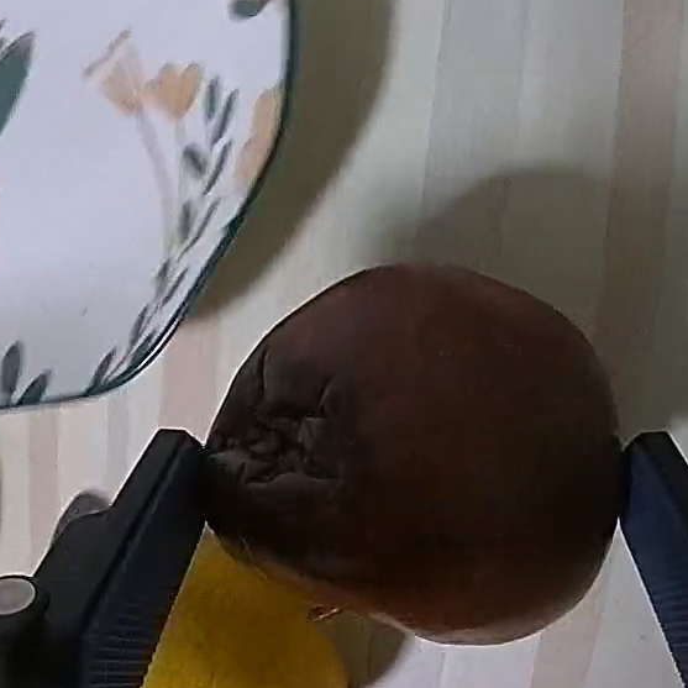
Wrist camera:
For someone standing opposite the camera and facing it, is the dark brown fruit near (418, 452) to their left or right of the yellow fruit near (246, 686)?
left
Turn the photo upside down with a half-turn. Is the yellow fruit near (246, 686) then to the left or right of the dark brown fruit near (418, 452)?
right
